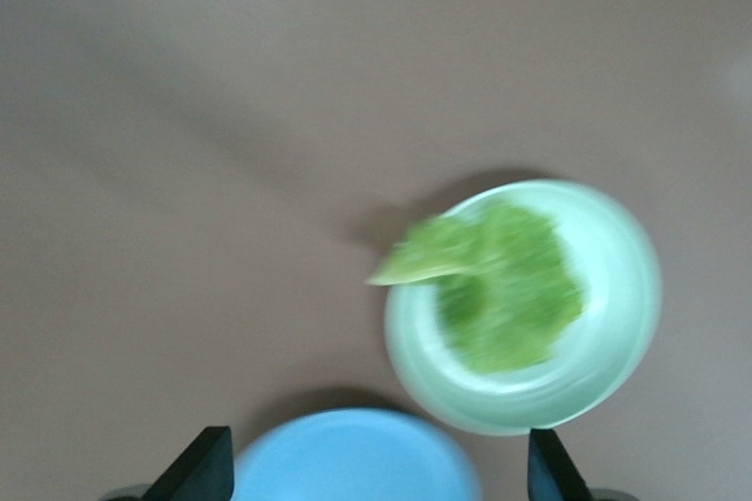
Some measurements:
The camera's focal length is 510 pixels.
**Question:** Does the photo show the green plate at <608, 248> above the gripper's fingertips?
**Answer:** Yes.

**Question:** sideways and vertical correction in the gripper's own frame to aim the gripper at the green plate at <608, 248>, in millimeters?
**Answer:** It's 158 millimeters right and 57 millimeters up in the gripper's frame.

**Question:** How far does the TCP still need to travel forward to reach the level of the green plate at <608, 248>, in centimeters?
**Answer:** It's 22.0 centimeters.

